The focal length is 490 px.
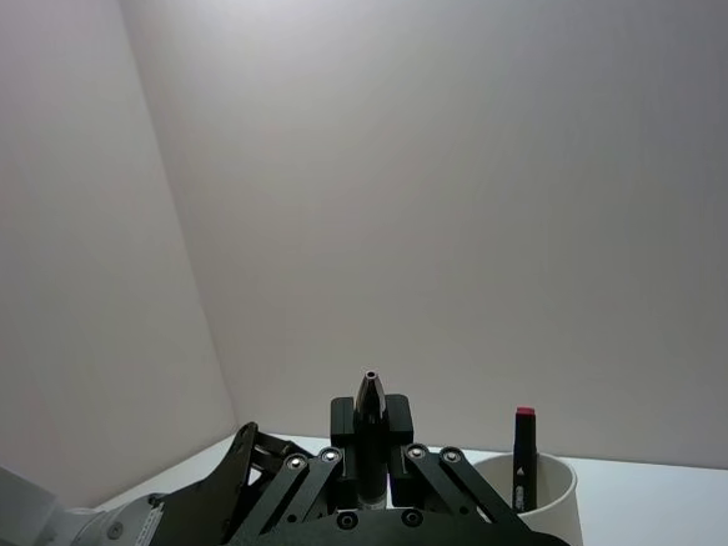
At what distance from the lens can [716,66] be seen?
41.7 centimetres

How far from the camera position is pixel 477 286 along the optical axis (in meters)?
0.604

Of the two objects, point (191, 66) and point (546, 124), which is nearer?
point (546, 124)

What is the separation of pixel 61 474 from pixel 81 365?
16.5 cm

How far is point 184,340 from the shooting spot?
0.925 metres

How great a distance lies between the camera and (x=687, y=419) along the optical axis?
0.489 metres

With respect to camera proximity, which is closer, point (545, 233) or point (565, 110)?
point (565, 110)

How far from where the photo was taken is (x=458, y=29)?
0.545m

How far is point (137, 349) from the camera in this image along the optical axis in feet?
2.818

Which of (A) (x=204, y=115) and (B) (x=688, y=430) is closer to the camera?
(B) (x=688, y=430)

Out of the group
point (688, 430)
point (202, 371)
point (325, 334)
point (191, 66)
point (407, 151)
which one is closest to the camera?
point (688, 430)

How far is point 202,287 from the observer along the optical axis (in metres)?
0.962

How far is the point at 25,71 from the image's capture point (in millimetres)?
777

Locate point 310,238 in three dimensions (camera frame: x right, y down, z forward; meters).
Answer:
(-0.082, -0.054, 0.753)

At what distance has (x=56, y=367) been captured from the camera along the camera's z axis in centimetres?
76.0

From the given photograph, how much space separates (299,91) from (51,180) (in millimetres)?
438

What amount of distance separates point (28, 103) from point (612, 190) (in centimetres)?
86.1

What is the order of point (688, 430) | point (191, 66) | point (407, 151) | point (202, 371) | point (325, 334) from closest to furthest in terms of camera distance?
point (688, 430) < point (407, 151) < point (325, 334) < point (191, 66) < point (202, 371)

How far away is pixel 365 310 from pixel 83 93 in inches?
24.77

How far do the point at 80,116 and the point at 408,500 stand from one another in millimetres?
917

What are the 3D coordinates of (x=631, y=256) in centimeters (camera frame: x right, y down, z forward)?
(26.6, -1.6, 49.0)

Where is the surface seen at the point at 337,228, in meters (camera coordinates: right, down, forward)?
(-0.038, -0.066, 0.716)

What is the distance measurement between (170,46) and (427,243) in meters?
0.612
